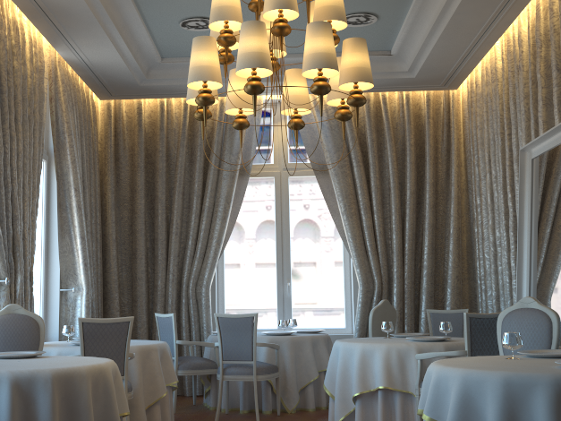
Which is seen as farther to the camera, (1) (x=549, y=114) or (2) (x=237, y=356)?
(2) (x=237, y=356)

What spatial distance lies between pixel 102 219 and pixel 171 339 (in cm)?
248

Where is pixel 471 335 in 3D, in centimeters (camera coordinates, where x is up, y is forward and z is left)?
(-102, 668, -157)

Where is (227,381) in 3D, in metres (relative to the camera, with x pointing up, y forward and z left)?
(-1.89, 8.83, 0.59)

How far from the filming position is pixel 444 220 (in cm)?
1101

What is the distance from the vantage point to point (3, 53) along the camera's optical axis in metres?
7.18

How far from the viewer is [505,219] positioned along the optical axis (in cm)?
921

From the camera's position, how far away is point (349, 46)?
19.1 feet

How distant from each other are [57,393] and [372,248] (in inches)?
254

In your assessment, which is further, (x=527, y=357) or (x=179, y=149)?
(x=179, y=149)

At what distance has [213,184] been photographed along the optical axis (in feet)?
35.4

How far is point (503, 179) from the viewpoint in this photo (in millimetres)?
9267

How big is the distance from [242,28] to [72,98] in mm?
4647

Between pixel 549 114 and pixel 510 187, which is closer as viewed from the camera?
pixel 549 114

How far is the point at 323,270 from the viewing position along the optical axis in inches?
692

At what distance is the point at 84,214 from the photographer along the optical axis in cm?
939

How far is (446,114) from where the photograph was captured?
1110 cm

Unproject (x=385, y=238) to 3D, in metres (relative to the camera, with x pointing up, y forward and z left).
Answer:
(-0.38, 10.86, -1.41)

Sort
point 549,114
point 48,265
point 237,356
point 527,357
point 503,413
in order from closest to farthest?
point 503,413 < point 527,357 < point 549,114 < point 237,356 < point 48,265

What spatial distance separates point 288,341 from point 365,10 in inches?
148

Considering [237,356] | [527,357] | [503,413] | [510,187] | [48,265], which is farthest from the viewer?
[48,265]

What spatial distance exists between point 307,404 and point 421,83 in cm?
447

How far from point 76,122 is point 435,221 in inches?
192
